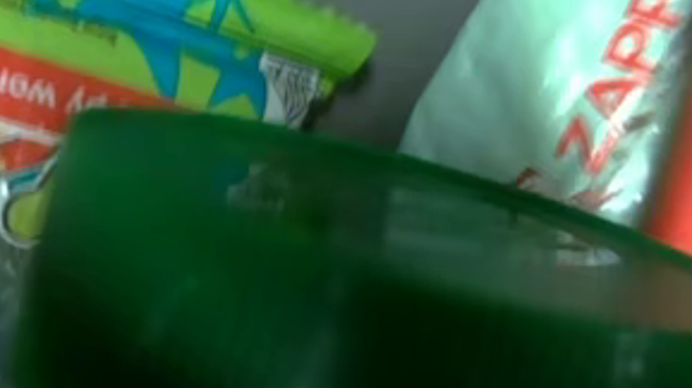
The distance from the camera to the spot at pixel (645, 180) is 100 millimeters.
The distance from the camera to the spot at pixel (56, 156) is 91 millimeters.
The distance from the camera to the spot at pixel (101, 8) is 98 millimeters.
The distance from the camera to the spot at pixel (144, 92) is 97 millimeters.
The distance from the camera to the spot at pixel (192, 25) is 103 millimeters.
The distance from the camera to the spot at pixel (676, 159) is 96 millimeters.
